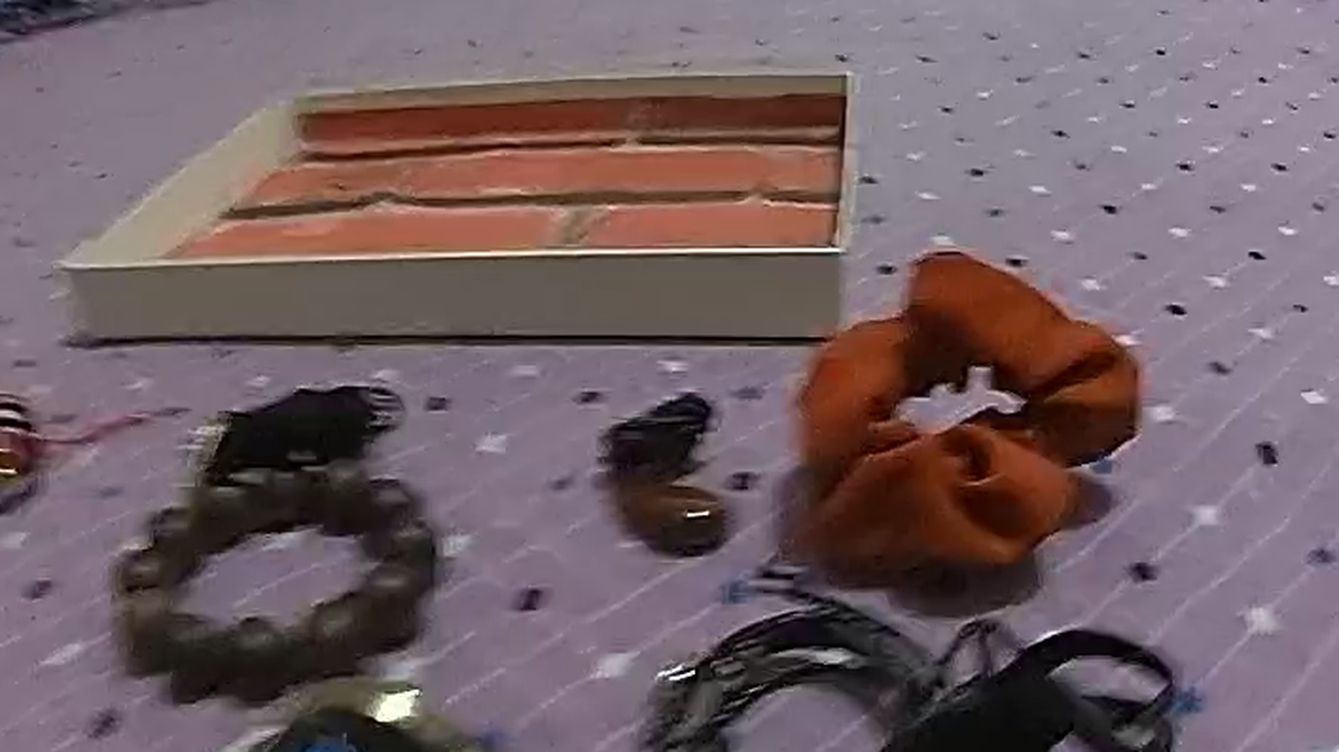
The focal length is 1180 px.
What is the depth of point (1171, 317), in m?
0.418
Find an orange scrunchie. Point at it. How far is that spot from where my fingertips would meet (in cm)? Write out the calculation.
Where the fingertips would meet: pixel (846, 728), depth ~ 12.9 cm
Orange scrunchie: pixel (896, 493), depth ~ 28.0 cm
Forward = object depth - fingertip depth = 28.0 - 12.9 = 15.1 cm
Right of the fingertips ~ 1.3 cm
Down from the fingertips ~ -1.5 cm
Total distance = sqrt(forward**2 + right**2 + down**2) = sqrt(15.1**2 + 1.3**2 + (-1.5)**2) = 15.2 cm
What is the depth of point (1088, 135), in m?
0.590
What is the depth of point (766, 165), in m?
0.563
